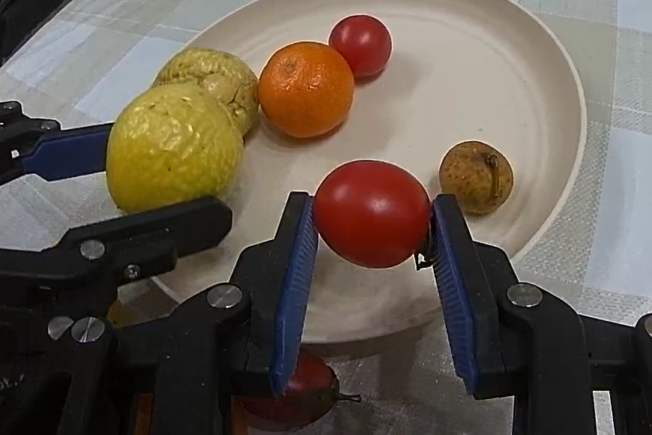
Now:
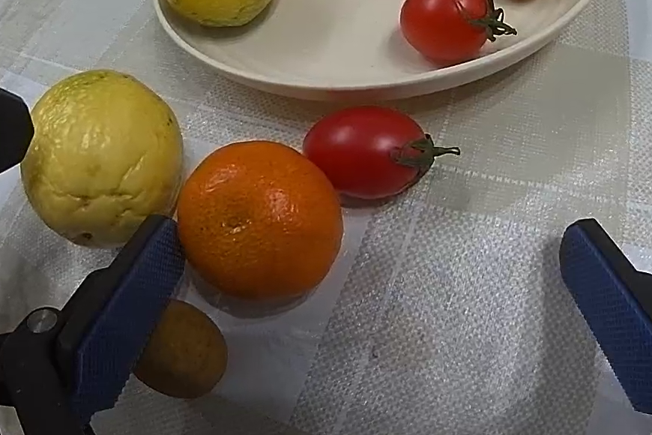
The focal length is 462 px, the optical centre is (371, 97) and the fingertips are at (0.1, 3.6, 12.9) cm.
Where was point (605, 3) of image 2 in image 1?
[574, 212]
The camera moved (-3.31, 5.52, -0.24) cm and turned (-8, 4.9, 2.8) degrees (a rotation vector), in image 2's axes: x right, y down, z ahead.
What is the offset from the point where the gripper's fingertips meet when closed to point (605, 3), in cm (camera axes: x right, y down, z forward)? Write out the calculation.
Match in image 1: (574, 212)
Lens distortion: too large to triangulate
Depth by eye ≈ 16.9 cm
Right of the camera ≈ 9.6 cm
Down from the camera ≈ -3.9 cm
From the fingertips = (right, down, depth) - fingertips = (9.6, -3.9, 16.9) - (0.1, 3.6, 12.9) = (9.5, -7.5, 4.0) cm
If I closed now, would that point be between the fingertips? no
